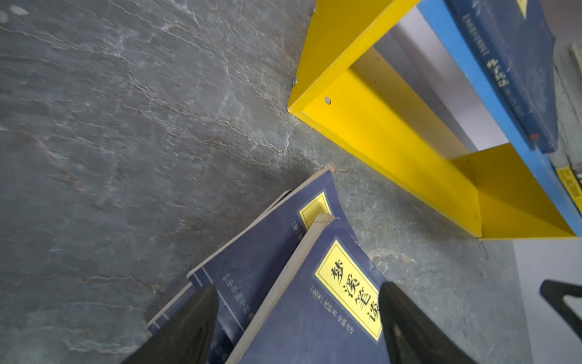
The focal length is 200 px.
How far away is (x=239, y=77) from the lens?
20.1cm

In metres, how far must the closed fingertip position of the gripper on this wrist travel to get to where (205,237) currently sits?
0.089

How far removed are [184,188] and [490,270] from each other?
61.5 centimetres

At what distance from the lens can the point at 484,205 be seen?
17.74 inches

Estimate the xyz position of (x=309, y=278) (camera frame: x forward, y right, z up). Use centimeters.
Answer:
(15.0, 1.1, -6.7)

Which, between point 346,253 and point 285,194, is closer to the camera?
point 346,253

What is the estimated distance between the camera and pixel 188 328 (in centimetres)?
7.1

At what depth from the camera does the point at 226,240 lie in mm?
161

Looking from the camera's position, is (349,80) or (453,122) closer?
(349,80)

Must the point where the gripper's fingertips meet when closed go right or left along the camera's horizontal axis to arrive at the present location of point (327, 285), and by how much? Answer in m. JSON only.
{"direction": "right", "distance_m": 0.026}

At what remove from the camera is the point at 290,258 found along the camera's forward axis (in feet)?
0.513

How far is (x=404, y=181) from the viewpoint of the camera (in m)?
0.307

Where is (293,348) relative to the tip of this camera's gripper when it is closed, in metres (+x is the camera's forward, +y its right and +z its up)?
(0.044, 0.000, -0.056)

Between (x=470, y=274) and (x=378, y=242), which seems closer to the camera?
(x=378, y=242)

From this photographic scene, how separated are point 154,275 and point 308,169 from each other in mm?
156

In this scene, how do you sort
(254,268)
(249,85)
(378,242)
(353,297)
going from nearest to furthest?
(254,268), (353,297), (249,85), (378,242)

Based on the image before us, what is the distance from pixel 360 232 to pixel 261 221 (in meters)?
0.144

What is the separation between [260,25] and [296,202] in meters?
0.196

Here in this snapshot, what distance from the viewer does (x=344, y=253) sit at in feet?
0.554

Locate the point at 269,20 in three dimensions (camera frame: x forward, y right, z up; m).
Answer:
(0.240, -0.030, 0.175)

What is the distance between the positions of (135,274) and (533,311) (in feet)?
2.719

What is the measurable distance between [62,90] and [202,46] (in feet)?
0.341

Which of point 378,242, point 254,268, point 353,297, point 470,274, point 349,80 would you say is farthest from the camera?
point 470,274

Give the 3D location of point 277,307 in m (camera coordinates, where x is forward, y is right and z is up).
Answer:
(0.135, -0.011, -0.078)

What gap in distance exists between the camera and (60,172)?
0.119 metres

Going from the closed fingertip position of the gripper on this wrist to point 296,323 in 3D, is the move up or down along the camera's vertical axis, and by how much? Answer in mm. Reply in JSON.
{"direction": "down", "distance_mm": 41}

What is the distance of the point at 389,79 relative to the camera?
0.351 metres
